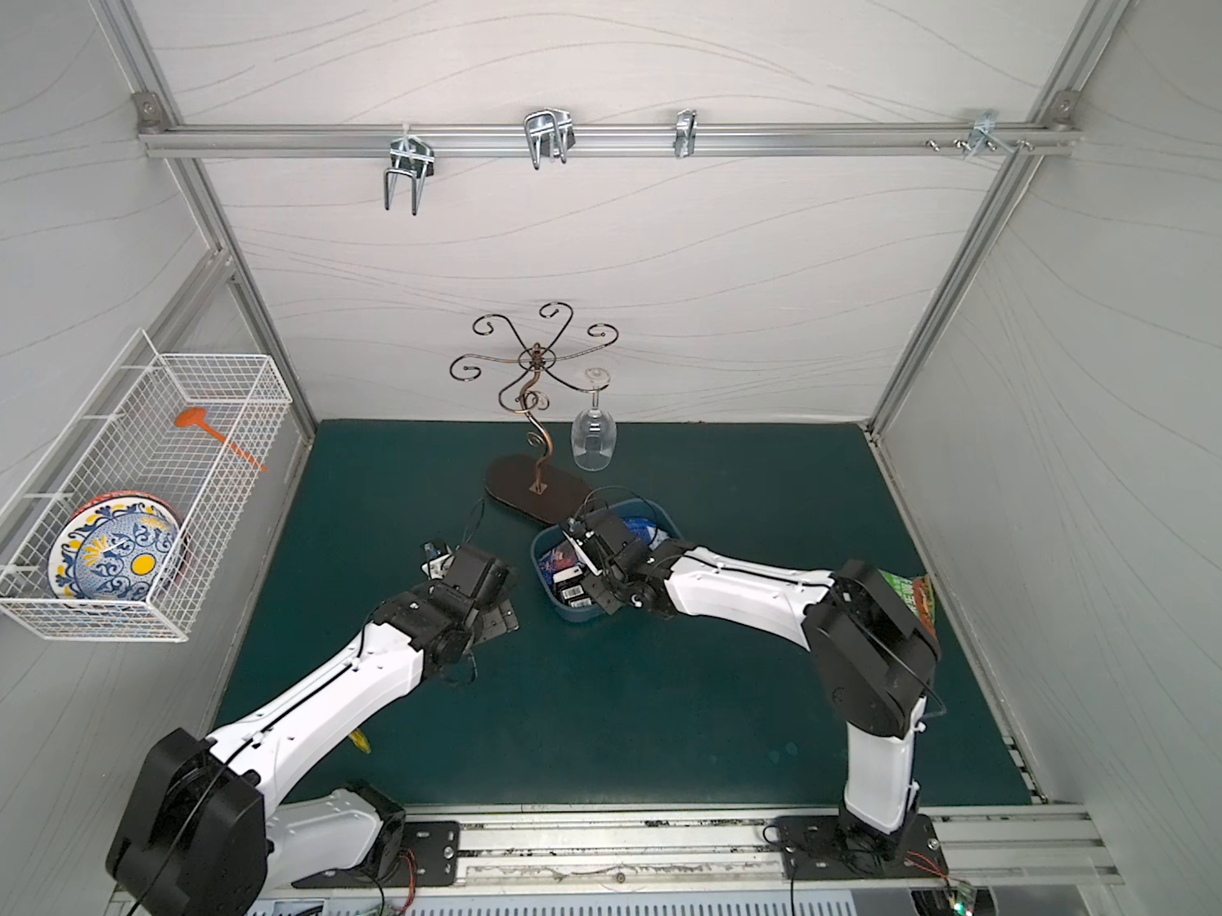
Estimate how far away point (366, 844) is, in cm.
62.6
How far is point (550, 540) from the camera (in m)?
0.980
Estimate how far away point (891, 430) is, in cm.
124.2
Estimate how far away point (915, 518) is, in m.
1.156
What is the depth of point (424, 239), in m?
0.951
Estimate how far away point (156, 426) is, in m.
0.767
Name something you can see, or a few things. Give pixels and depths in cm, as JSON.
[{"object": "white wire basket", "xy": [131, 519], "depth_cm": 63.1}, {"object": "white vent strip", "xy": [441, 914], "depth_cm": 71.5}, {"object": "blue yellow patterned plate", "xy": [113, 546], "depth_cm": 63.2}, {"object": "metal scroll cup stand", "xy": [541, 487], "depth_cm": 111.1}, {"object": "aluminium base rail", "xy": [532, 848], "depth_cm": 76.2}, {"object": "orange plastic spoon", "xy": [193, 416], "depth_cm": 79.4}]
